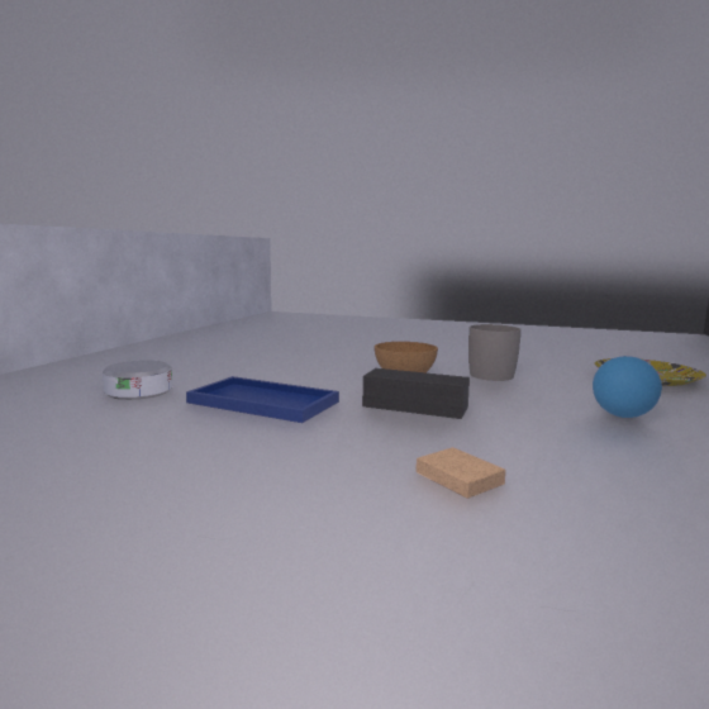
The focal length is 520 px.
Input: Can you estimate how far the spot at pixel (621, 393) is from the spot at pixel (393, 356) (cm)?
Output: Around 29.8 cm
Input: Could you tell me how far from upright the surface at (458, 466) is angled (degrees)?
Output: Around 90°
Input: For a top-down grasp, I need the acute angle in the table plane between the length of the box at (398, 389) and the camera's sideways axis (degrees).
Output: Around 21°
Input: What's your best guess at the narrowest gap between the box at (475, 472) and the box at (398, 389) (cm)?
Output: Around 12.6 cm
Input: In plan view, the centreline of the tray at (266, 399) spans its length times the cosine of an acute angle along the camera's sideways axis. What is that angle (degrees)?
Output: Around 25°
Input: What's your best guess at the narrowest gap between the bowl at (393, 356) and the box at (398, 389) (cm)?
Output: Around 7.7 cm
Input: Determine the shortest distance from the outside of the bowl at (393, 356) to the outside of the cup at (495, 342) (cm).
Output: Around 5.3 cm
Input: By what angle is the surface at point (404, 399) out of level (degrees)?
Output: Around 90°
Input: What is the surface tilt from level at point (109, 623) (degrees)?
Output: Around 0°
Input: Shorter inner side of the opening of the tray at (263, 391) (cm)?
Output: Around 8.1 cm
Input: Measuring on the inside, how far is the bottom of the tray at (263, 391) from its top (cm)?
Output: Around 0.9 cm
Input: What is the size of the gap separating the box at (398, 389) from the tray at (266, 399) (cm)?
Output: Around 3.4 cm
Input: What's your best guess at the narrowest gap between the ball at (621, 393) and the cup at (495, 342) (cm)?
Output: Around 15.0 cm
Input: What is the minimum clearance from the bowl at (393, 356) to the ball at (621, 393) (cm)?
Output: Around 22.0 cm
